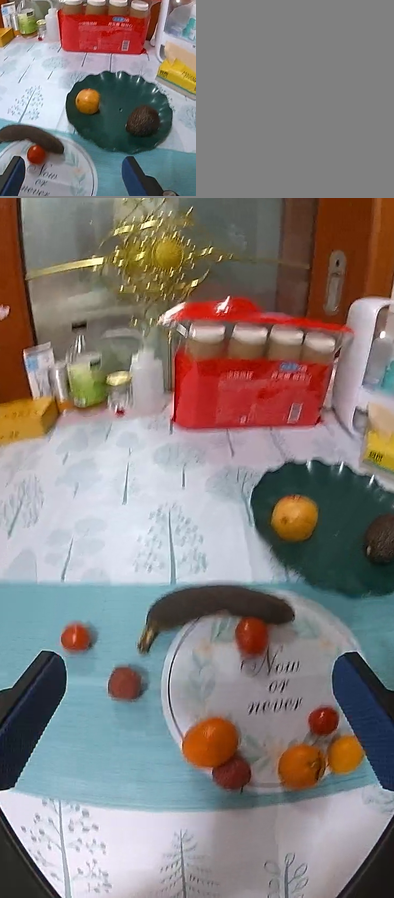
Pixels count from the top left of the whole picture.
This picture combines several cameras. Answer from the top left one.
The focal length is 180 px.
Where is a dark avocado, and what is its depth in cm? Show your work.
Location: (142, 121)
Edges: (139, 137), (149, 105)
Size in pixels = sqrt((149 - 139)**2 + (137 - 105)**2) = 34 px
Actual size ~ 6.3 cm
Distance from the camera = focal length * actual size / size in pixels = 180 * 6.3 / 34 = 33.4 cm
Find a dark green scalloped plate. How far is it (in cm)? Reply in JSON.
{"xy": [111, 141], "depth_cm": 33.8}
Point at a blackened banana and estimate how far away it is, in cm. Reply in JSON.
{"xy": [29, 137], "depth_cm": 33.6}
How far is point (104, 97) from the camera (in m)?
0.428
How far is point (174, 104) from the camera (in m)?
0.412
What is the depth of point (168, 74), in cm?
43.4
